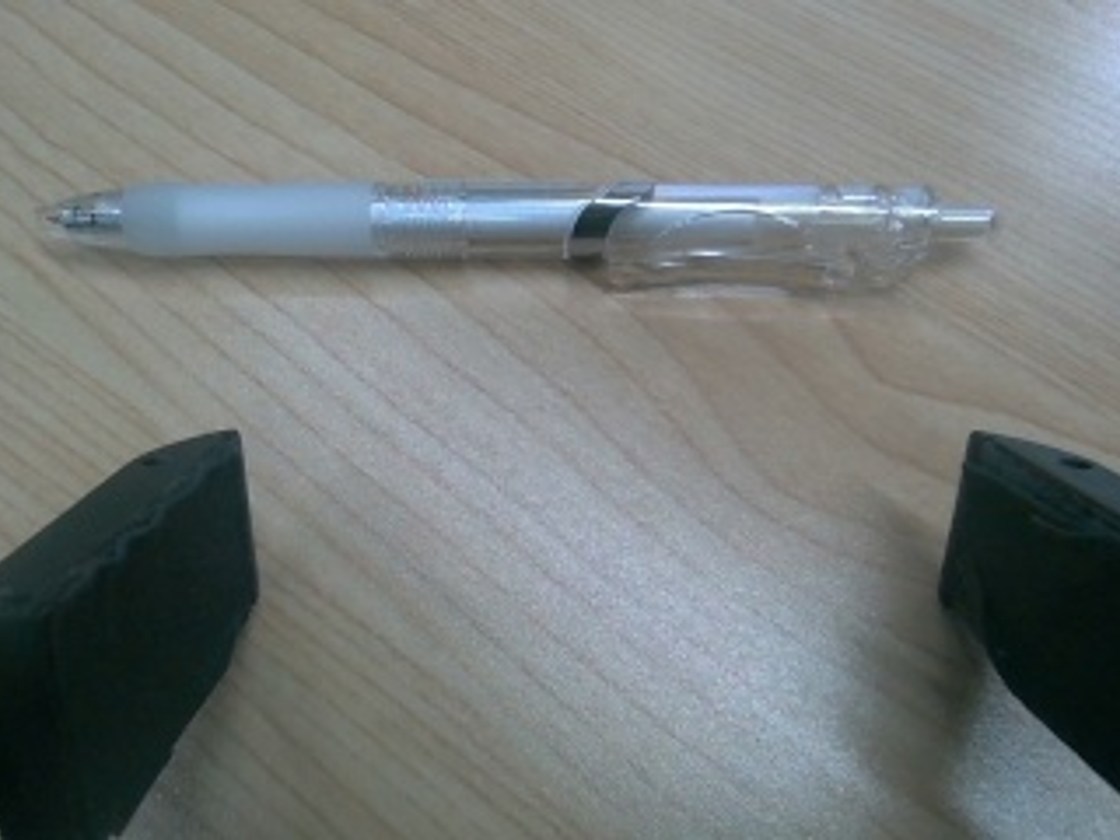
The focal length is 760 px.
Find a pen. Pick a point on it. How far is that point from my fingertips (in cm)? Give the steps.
Where the fingertips would meet: at (590, 463), depth ≈ 11.2 cm
Pen: at (824, 236), depth ≈ 11.6 cm
Ahead = object depth - fingertip depth = 11.6 - 11.2 = 0.4 cm
Right of the fingertips ≈ 3.6 cm
Down from the fingertips ≈ -3.4 cm
Straight-line distance = √(ahead² + right² + down²) = √(0.4² + 3.6² + (-3.4)²) = 5.0 cm
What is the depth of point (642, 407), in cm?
11.1
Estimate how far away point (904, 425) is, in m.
0.11
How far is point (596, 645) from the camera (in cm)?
9.6
